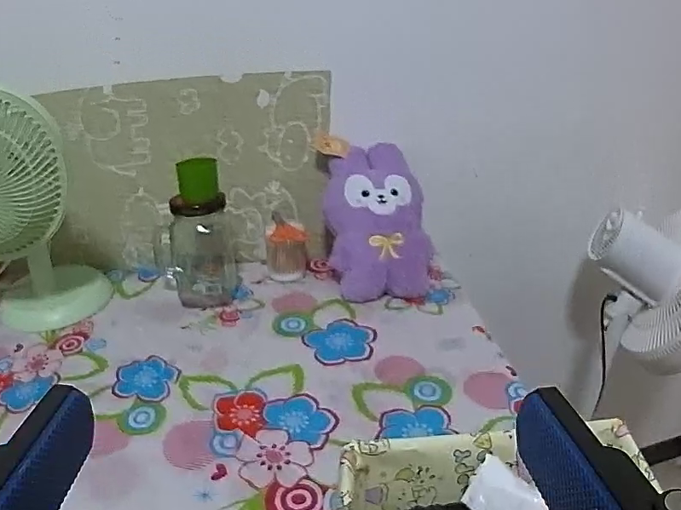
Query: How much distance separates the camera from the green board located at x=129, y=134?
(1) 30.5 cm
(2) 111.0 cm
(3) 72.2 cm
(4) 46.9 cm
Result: (3) 72.2 cm
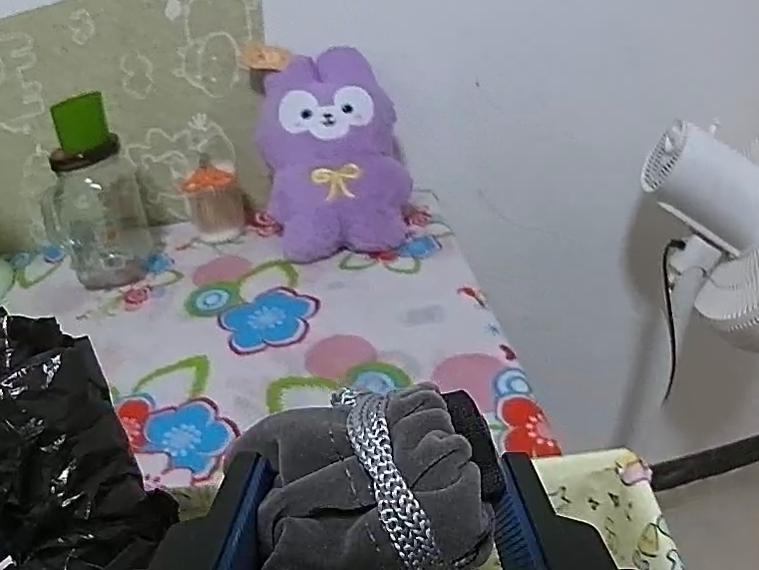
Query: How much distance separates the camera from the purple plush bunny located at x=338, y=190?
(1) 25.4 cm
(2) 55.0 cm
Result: (2) 55.0 cm
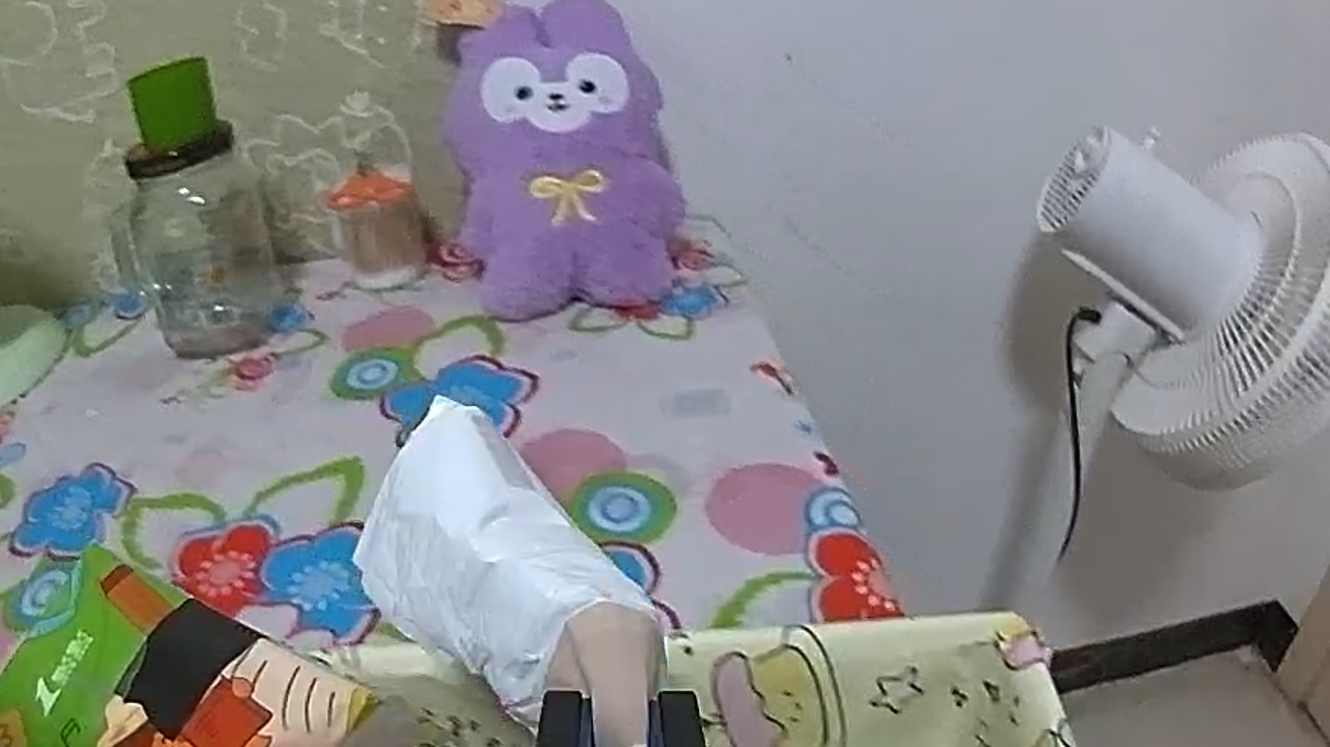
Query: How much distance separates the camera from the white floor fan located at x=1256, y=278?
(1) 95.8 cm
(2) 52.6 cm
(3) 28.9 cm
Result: (2) 52.6 cm
